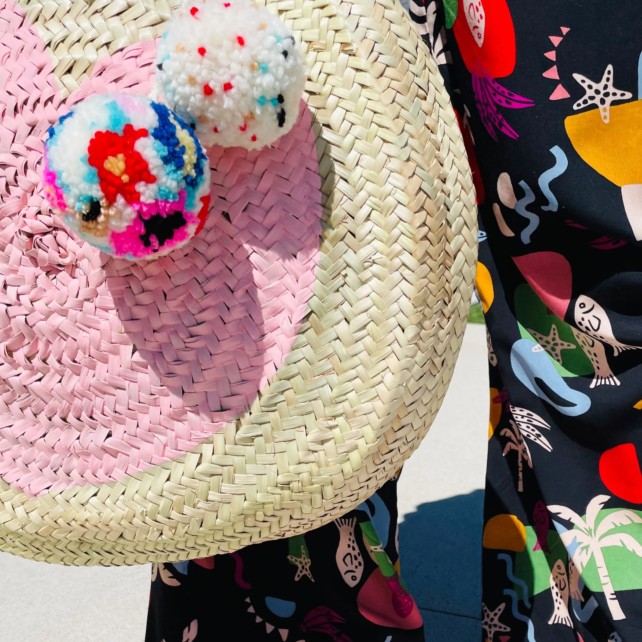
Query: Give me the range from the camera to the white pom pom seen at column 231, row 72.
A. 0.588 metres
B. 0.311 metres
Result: A.
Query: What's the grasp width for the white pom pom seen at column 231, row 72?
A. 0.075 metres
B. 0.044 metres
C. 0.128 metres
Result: A.
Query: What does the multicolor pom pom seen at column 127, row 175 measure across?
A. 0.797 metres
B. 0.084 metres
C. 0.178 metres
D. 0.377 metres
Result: B.
